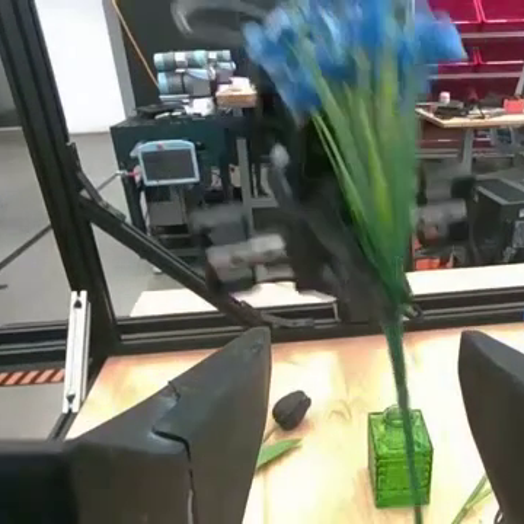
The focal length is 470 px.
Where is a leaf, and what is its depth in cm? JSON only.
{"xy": [274, 450], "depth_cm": 49.3}
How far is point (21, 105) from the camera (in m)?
0.508
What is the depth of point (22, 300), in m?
2.556
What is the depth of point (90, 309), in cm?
61.8
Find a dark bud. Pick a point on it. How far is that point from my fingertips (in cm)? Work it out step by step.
Where the fingertips would meet: pixel (370, 344), depth ≈ 10.9 cm
Dark bud: pixel (290, 408), depth ≈ 51.8 cm
Ahead = object depth − fingertip depth = 51.8 − 10.9 = 40.9 cm
Right of the fingertips ≈ -4.8 cm
Down from the fingertips ≈ 14.0 cm
Total distance = √(ahead² + right² + down²) = √(40.9² + (-4.8)² + 14.0²) = 43.5 cm
